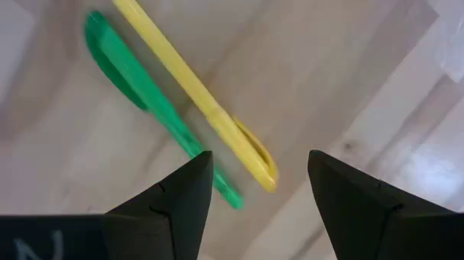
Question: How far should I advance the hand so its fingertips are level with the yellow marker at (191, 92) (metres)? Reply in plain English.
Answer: The yellow marker at (191, 92) lies ahead of the gripper tips, along the gripper axis, by 0.05 m.

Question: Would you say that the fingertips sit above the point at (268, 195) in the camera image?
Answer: Yes.

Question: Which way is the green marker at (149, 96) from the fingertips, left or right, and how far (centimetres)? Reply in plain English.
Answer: The off-center distance of the green marker at (149, 96) from the gripper centerline is 7 cm to the left.

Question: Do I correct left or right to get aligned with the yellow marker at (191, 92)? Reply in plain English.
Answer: Horizontally, the yellow marker at (191, 92) is offset from the gripper to the left.

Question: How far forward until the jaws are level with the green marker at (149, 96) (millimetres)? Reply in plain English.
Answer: The fingertips would draw even with the green marker at (149, 96) after a forward move of 50 mm.

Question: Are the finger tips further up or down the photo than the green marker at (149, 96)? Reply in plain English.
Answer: In the photo, the finger tips appear further down.

